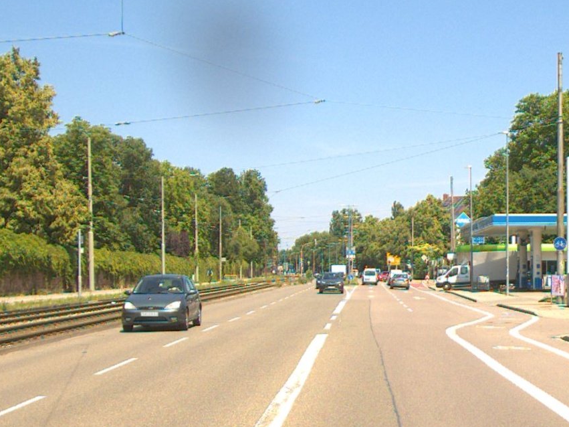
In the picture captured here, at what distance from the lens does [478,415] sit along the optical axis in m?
11.2

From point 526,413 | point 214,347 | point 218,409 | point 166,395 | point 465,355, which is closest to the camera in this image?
point 526,413

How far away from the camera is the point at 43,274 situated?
230 feet

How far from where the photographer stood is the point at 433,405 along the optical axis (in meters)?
12.2

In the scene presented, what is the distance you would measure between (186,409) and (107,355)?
8572mm

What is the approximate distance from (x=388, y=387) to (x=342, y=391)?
76 centimetres

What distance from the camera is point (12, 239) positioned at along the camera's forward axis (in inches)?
2479

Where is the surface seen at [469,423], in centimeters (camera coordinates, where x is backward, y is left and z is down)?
(-1067, -184, 201)

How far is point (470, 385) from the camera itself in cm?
1431

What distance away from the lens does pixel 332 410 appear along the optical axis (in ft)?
38.7

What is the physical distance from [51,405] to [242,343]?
10.1 m

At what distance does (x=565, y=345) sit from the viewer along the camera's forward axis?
867 inches

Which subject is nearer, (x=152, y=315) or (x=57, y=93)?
(x=152, y=315)

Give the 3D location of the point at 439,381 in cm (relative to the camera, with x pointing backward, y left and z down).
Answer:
(-1478, -214, 223)

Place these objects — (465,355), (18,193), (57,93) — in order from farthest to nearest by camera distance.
(57,93)
(18,193)
(465,355)

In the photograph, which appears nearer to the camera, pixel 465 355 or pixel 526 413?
pixel 526 413

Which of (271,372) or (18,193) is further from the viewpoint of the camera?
(18,193)

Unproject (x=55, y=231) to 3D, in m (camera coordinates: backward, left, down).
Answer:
(-75.55, 15.28, 1.20)

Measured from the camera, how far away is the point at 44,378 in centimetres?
1686

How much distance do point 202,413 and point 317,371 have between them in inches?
181

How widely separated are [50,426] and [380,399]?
3.82m

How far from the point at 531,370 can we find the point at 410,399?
14.9 feet

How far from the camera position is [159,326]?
100.0 ft
